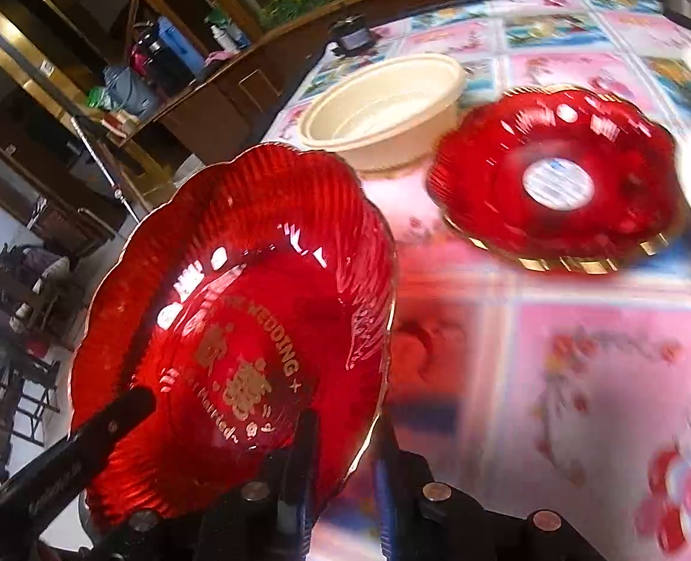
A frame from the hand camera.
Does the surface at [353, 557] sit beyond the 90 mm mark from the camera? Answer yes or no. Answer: yes
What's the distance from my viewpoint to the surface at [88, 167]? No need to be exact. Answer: Looks like 319 cm.
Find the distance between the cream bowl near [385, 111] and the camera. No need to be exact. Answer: 33 cm from the camera.
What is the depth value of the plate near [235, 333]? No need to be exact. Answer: About 19 cm.
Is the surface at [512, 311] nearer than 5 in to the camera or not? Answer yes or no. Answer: no
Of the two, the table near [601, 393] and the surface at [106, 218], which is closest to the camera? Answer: That's the table near [601, 393].
